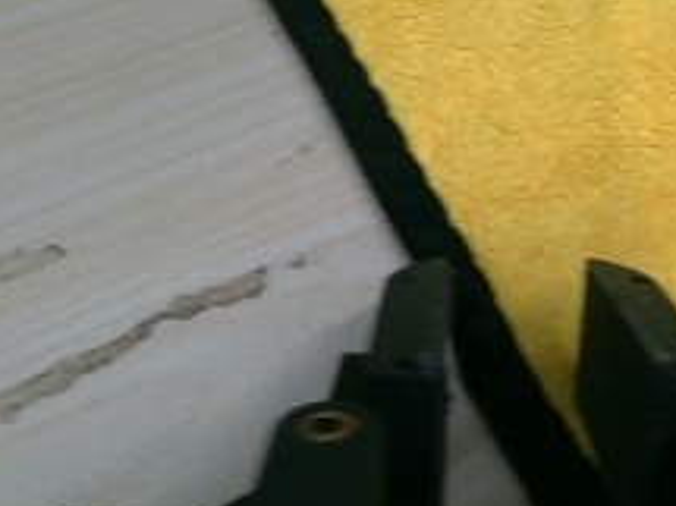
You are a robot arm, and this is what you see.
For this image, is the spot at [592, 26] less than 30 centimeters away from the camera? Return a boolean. True
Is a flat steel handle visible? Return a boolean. False
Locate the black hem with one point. [388, 165]
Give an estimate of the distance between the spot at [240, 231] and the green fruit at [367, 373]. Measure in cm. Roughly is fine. Not visible
